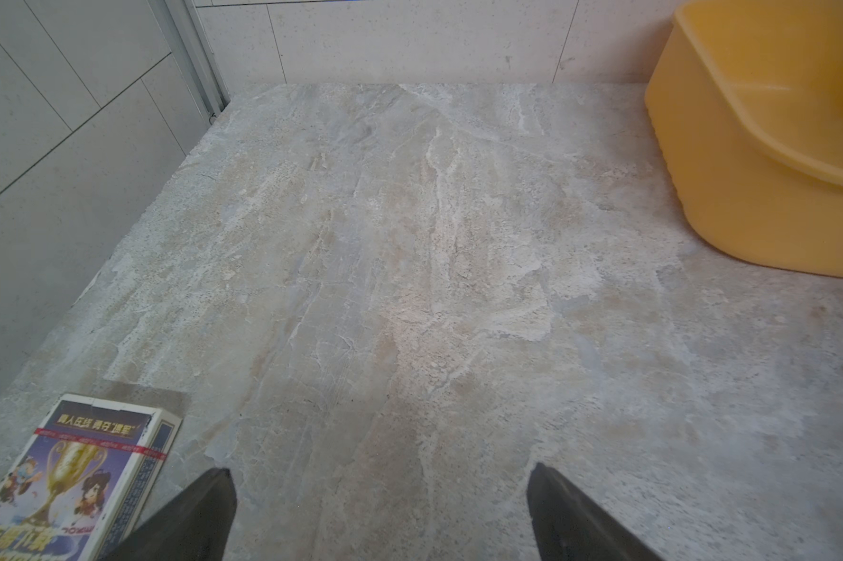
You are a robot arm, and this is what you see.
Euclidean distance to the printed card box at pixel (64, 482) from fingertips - 15 centimetres.
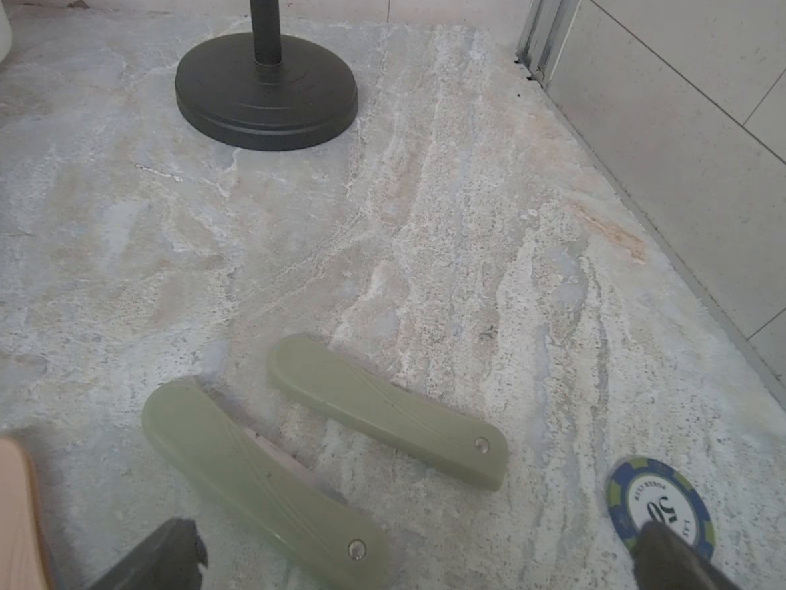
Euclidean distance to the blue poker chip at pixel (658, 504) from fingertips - 13 centimetres.
